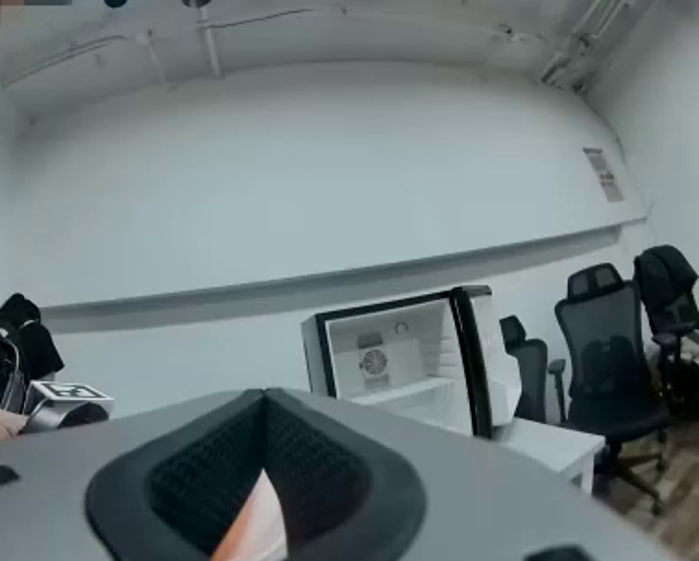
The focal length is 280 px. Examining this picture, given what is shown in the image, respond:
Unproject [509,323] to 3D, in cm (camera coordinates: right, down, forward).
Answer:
(84.1, 22.4, 146.9)

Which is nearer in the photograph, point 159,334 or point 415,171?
point 159,334

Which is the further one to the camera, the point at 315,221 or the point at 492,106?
the point at 492,106

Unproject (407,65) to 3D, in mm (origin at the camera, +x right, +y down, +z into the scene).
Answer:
(558, -1646, 1924)

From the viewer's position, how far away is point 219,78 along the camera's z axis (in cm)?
153.9

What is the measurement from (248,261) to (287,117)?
98.4cm

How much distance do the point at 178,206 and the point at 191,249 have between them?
0.907 feet

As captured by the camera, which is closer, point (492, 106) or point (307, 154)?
point (307, 154)

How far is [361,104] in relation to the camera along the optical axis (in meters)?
1.728

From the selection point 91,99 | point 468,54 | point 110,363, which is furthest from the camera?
point 468,54

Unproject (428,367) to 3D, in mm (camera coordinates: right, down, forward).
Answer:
(271, 291, 967)

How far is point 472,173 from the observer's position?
5.875ft

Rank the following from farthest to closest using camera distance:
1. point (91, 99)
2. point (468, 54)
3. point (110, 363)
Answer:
point (468, 54) > point (91, 99) > point (110, 363)

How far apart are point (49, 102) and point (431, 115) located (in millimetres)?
2940

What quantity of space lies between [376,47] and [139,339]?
8.295 ft

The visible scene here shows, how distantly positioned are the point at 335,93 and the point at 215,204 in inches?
45.05

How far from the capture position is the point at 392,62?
1.917m

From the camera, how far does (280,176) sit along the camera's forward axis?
1.483 metres

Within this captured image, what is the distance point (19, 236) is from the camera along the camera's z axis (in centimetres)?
97.1

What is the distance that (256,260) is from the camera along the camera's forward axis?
53.60 inches

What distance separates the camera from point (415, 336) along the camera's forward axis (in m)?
1.010

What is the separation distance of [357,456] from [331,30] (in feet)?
7.433

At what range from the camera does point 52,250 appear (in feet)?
3.413
